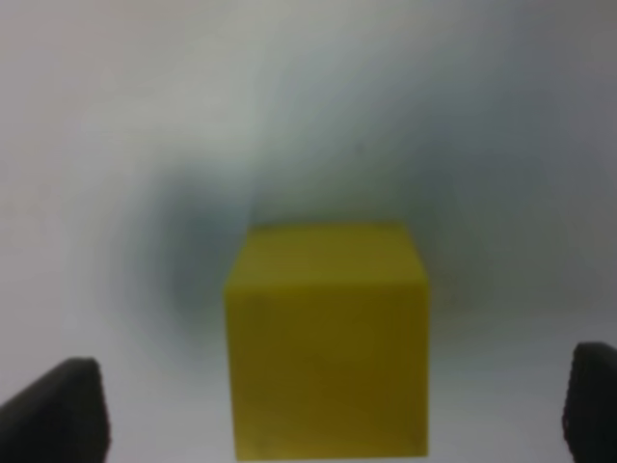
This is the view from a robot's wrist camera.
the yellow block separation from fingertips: 19 mm
